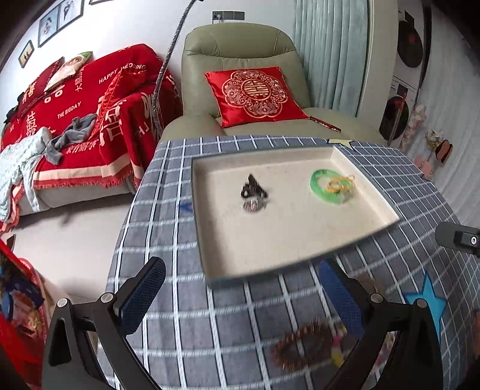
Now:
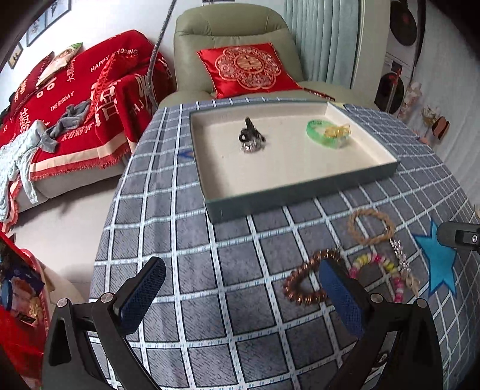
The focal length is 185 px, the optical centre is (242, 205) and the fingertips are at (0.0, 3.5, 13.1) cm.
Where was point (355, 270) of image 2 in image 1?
[339, 337]
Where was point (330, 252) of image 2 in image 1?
[316, 326]
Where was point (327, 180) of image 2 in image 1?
[325, 253]
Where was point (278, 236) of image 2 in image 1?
[272, 306]
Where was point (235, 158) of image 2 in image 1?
[236, 217]
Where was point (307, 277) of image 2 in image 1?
[294, 344]
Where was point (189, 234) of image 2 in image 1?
[189, 299]
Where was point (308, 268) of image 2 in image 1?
[295, 338]
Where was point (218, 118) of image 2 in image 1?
[220, 164]
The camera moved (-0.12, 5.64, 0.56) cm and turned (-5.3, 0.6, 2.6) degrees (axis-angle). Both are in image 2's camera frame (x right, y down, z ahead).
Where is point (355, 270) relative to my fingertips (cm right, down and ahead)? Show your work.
Same point in image 1: (339, 337)
Lens distortion: too large to triangulate
Estimated depth ≈ 13.8 cm
Right of the camera ≈ 10.3 cm
Down from the camera ≈ 5.9 cm
Offset = (right, down, depth) - fingertips = (10.3, 5.9, 13.8) - (0.0, 3.5, 13.1) = (10.3, 2.4, 0.7) cm
Is that point where the fingertips would close? no
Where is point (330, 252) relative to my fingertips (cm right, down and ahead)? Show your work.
Same point in image 1: (316, 326)
Lens distortion: too large to triangulate
Estimated depth ≈ 14.4 cm
Right of the camera ≈ 7.7 cm
Down from the camera ≈ 4.1 cm
Offset = (right, down, depth) - fingertips = (7.7, 4.1, 14.4) - (0.0, 3.5, 13.1) = (7.7, 0.6, 1.3) cm
Is that point where the fingertips would close? no
